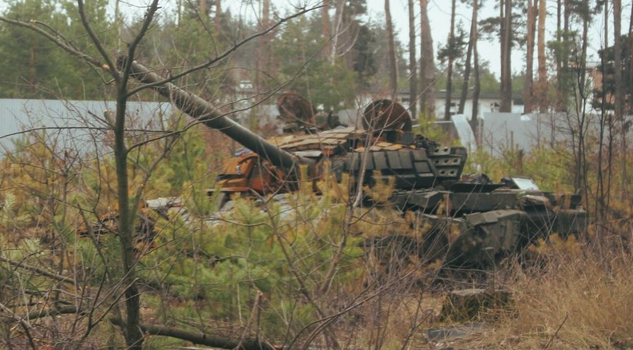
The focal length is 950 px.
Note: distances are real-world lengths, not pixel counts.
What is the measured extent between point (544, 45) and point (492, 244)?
19545mm

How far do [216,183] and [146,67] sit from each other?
4.74 m

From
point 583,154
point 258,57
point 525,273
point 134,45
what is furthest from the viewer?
point 258,57

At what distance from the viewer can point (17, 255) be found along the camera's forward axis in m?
4.88

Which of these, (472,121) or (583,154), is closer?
(583,154)

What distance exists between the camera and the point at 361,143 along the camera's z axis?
10851mm

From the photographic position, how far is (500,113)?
2959cm

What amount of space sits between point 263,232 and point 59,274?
1.90 meters

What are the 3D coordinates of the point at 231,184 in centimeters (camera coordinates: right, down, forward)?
(-92, 10, 1035)

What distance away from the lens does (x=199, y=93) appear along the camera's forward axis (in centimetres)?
494

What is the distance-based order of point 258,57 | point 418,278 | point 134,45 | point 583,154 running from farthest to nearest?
point 258,57 → point 583,154 → point 418,278 → point 134,45

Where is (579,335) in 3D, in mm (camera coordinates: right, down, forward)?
(1951, 1186, 6985)

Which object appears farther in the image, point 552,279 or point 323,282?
point 552,279

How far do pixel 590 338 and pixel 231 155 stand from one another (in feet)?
28.1

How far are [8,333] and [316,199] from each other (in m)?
3.78

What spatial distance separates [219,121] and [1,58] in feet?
56.6

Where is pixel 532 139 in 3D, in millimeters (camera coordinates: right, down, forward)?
(5352, -882, 23441)

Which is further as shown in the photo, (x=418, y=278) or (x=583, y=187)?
(x=583, y=187)

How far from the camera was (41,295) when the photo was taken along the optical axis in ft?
14.6

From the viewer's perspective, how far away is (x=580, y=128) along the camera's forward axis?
34.1 feet

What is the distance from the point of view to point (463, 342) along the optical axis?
753cm

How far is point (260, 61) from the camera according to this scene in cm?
2239

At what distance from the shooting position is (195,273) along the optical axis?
557 cm
